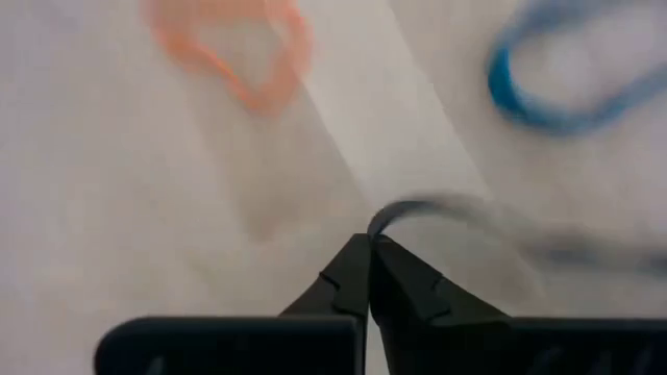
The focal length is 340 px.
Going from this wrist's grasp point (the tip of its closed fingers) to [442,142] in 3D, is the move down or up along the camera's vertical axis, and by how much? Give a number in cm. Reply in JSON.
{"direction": "up", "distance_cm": 3.7}

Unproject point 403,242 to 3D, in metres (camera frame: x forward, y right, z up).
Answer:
(0.129, 0.026, -0.020)

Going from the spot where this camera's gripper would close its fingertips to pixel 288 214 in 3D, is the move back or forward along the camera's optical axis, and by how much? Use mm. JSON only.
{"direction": "forward", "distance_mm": 23}

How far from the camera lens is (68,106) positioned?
140 mm

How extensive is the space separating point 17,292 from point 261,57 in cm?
13.7

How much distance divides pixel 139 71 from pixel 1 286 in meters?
0.10

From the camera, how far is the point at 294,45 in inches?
5.40

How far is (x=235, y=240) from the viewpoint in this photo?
132mm

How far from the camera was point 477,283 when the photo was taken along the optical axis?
12.6cm

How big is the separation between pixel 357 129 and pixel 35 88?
0.14 metres

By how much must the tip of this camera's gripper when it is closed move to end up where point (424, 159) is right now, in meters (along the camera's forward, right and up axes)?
(0.022, 0.024, 0.030)

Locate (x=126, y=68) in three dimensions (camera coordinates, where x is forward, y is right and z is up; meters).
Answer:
(0.141, -0.088, 0.051)

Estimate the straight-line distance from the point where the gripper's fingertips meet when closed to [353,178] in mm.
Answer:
32

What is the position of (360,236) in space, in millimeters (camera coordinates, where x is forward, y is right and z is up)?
(103, 8, -15)

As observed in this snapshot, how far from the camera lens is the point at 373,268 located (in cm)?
8.8

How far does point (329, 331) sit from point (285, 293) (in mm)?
100

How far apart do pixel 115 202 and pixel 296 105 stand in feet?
0.27

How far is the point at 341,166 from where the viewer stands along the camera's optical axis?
0.434 ft

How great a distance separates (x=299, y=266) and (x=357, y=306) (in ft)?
0.24

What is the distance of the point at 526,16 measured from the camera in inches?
5.25

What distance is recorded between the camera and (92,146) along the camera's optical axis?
5.45 inches

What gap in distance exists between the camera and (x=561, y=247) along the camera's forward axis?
4.95 inches
